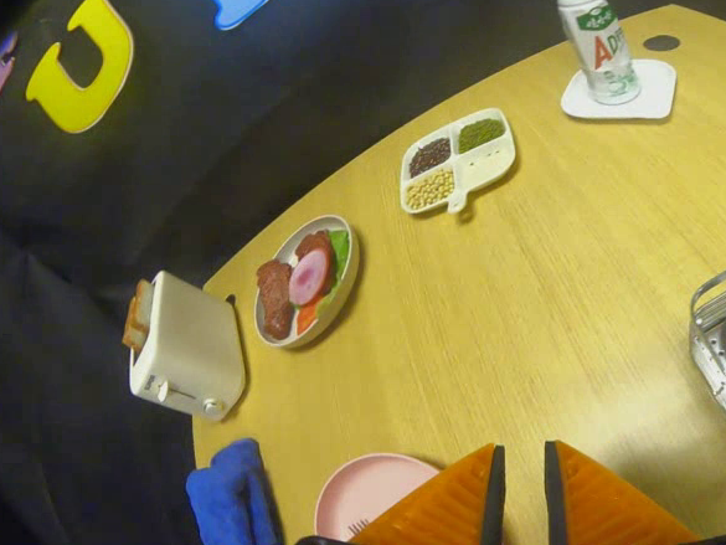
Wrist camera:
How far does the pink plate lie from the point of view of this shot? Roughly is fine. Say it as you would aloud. Three hundred thirty-five millimetres.
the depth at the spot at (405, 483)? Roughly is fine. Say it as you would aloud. Three hundred seven millimetres.
